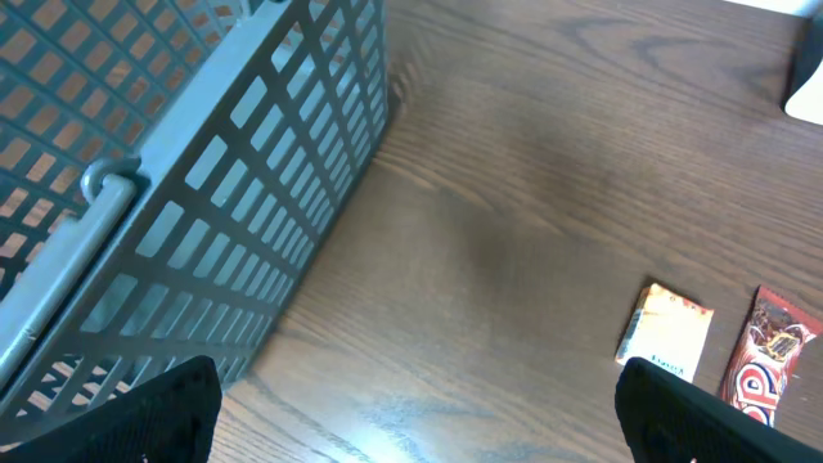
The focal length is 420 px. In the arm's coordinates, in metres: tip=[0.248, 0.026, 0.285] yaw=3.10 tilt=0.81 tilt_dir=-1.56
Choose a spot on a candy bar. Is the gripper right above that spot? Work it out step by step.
Candy bar: at (781, 327)
Where the gripper would land: (429, 384)
Error right in the image ≈ 0.297 m
Error up in the image ≈ 0.048 m
Image right, in the arm's axes = (cos(yaw), sin(yaw)) = (cos(3.10), sin(3.10)) = (-0.999, 0.042)
Image up, in the arm's axes = (-sin(yaw), cos(yaw)) = (-0.042, -0.999)
Move = error right × image right + error up × image up = 0.297 × (-0.999, 0.042) + 0.048 × (-0.042, -0.999) = (-0.299, -0.035) m
New position = tip + move = (0.248, 0.026) + (-0.299, -0.035) = (-0.051, -0.009) m
Length of the move = √((-0.299)² + (-0.035)²) = 0.301 m
Lined up (within 0.02 m)? 0.301 ≥ 0.02, so no
